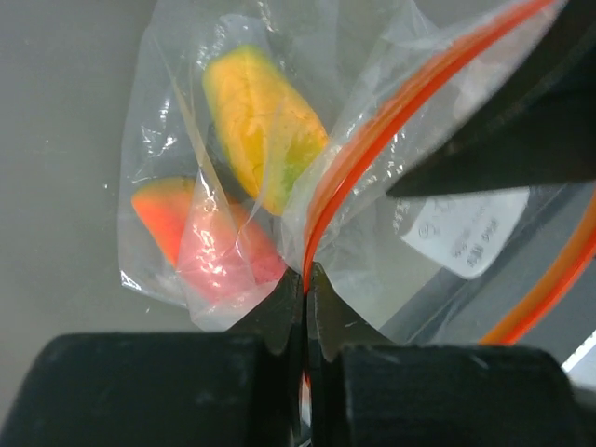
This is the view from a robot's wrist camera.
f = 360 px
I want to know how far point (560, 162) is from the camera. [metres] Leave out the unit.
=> 0.117
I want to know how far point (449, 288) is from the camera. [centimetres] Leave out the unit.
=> 30.7
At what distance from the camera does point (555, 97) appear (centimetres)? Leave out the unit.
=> 8.9
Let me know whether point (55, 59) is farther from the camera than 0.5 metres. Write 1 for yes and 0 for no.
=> 0
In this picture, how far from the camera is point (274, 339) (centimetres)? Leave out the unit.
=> 7.7
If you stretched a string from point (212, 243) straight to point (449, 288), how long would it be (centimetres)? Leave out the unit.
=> 20.1
